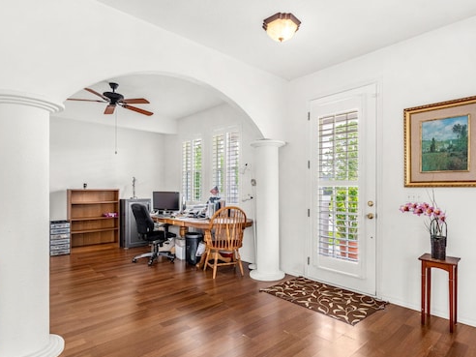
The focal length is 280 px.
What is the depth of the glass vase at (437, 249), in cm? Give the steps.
Edge pixels: (438, 235), (438, 260)
Real size ~ 22.2 cm
Size in pixels = 260 - 235 = 25 px
Depth = focal length * real size / size in pixels = 280 * 22.2 / 25 = 248.6 cm
